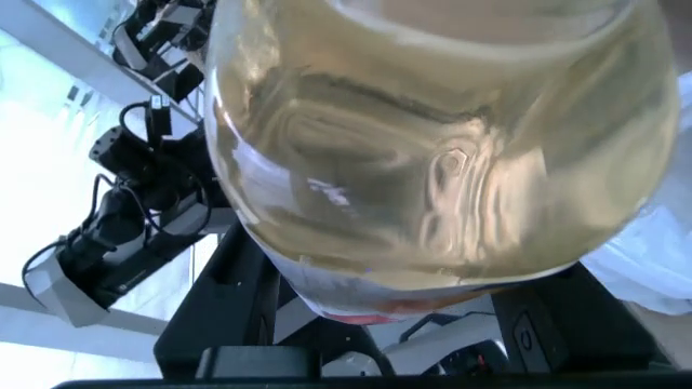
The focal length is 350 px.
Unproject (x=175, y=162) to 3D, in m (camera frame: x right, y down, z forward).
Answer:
(-0.233, -0.043, 0.486)

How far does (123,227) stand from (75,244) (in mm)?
79

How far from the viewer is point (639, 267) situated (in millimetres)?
345

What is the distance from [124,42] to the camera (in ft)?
4.348

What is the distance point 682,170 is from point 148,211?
0.682 meters

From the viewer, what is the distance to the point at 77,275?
1.731ft

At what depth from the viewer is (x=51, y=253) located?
50.8 cm

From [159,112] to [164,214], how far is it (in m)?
0.152

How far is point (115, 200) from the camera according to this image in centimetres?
49.4

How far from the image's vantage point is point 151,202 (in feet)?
1.642

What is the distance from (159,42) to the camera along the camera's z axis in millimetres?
1369

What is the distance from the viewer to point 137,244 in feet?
1.787

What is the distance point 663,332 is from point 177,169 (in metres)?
0.616

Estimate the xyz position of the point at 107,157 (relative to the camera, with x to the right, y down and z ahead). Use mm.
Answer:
(-301, -46, 446)

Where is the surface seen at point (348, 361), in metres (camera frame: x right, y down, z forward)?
(0.006, 0.229, 0.480)

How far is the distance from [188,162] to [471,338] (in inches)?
34.17

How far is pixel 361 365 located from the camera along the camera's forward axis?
0.471 metres
